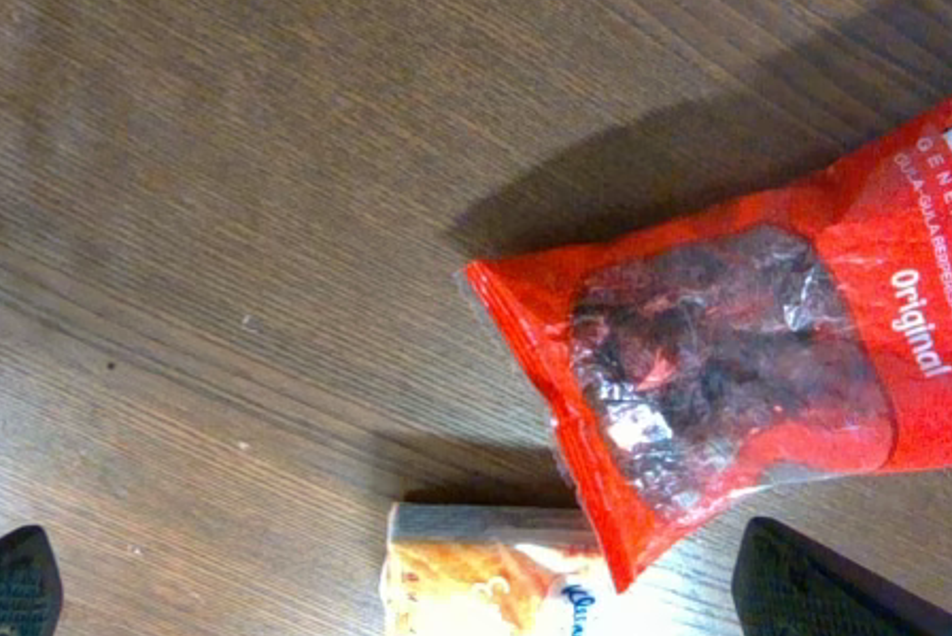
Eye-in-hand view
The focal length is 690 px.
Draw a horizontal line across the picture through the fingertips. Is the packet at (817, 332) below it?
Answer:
No.
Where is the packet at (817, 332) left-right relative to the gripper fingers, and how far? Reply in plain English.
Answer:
Close to 11.1 cm to the right.
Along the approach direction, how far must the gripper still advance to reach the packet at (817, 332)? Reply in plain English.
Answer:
Approx. 9.1 cm.
